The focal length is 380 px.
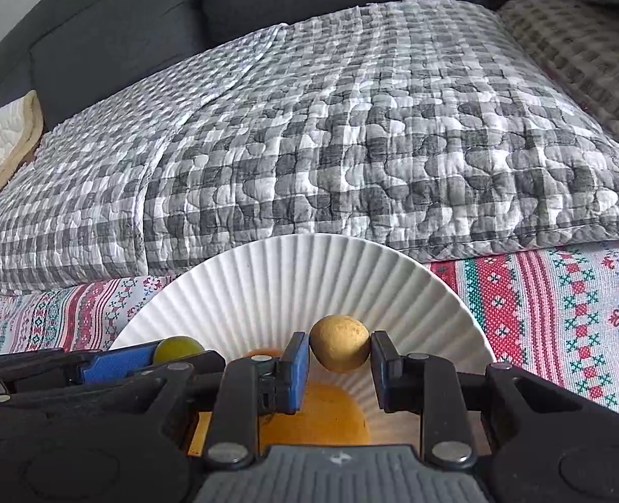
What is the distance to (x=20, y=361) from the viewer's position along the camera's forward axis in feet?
0.446

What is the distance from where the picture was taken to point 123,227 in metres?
0.284

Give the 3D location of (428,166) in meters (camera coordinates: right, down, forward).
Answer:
(0.068, -0.049, 0.208)

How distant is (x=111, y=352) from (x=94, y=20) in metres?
0.899

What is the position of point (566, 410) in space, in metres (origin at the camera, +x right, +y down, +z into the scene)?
(0.054, 0.034, 0.062)

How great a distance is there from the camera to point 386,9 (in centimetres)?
47.5

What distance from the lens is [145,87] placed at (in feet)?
1.975

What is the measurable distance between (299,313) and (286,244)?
0.040 m

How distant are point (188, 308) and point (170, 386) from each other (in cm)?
13.7

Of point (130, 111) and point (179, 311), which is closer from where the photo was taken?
point (179, 311)

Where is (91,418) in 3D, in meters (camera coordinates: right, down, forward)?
(-0.044, 0.033, 0.061)

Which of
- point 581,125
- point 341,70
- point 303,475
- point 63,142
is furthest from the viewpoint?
point 63,142

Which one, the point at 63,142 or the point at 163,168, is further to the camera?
the point at 63,142

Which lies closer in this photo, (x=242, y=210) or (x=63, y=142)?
(x=242, y=210)

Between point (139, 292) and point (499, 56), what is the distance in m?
0.368

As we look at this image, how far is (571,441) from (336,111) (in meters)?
0.250

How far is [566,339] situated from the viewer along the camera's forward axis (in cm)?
14.7

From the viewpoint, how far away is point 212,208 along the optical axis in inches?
10.34

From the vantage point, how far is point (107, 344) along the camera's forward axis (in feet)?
0.837

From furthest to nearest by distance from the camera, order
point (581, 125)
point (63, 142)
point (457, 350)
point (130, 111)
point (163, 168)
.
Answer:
point (63, 142)
point (130, 111)
point (163, 168)
point (581, 125)
point (457, 350)

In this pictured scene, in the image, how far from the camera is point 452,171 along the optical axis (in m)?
0.202

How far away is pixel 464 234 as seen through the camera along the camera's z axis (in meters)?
0.192

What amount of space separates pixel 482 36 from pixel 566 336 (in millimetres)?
354
